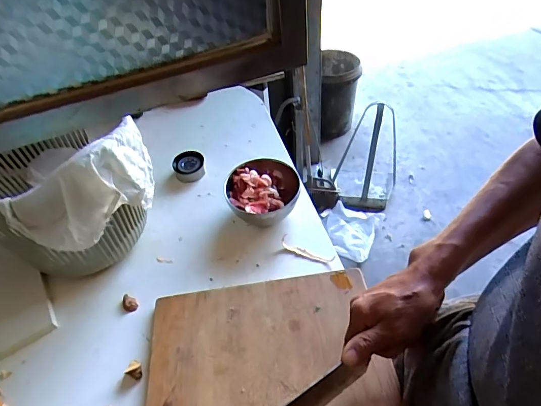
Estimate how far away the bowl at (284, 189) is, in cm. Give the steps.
Edge pixels: (223, 190), (300, 190)
True size ≈ 14.3 cm
Size in the image = 300 − 223 = 77 px
Focal length ≈ 380 px
Distance = focal length × true size ÷ size in the image = 380 × 14.3 ÷ 77 = 70.6 cm
